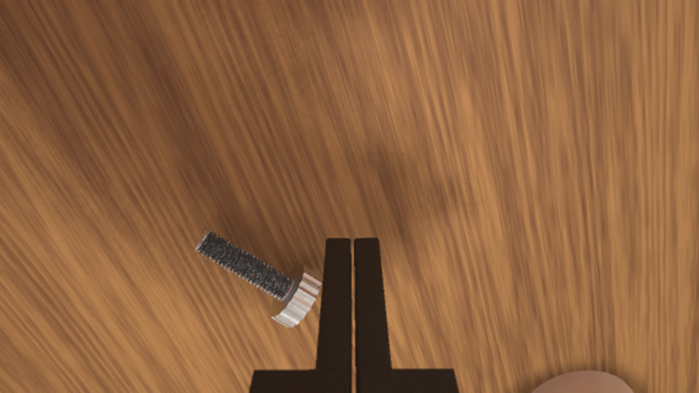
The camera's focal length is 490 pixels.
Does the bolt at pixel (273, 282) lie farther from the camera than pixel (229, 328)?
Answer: no
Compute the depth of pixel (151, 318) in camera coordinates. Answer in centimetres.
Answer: about 21.5 centimetres
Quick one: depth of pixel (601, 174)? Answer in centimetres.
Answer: about 18.1 centimetres
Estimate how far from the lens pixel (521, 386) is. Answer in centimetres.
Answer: about 23.4 centimetres
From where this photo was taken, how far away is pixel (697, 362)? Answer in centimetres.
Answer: about 22.6 centimetres
